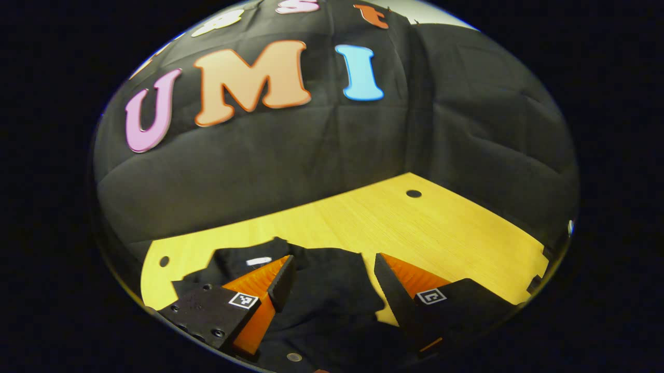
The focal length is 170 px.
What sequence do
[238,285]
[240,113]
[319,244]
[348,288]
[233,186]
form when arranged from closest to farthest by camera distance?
[238,285], [348,288], [319,244], [240,113], [233,186]

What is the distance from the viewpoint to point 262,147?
433 mm

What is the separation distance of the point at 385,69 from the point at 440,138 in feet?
1.459

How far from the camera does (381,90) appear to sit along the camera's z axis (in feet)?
1.573

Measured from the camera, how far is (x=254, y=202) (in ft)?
1.599

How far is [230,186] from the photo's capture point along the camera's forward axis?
0.435 m

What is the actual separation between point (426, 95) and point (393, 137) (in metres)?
0.331

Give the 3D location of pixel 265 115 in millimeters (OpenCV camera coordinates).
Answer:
(-187, -234, 398)

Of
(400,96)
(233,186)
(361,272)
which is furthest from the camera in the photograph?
(400,96)

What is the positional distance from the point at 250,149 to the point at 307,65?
346 mm

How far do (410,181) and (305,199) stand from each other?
37.6 cm

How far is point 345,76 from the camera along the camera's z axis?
0.419 m

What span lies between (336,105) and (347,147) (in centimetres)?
16.4

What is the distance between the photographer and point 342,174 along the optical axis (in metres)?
0.571

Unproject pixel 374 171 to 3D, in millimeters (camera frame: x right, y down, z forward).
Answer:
(164, -75, 619)

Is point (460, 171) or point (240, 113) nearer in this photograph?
point (240, 113)

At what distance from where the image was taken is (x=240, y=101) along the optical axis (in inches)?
13.61

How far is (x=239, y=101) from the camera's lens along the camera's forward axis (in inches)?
13.58

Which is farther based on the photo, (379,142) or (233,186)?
(379,142)

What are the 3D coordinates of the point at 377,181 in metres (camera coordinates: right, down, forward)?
(0.186, -0.031, 0.644)

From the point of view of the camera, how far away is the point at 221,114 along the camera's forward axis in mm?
340

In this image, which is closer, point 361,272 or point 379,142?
point 361,272

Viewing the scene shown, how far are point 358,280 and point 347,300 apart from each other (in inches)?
1.76
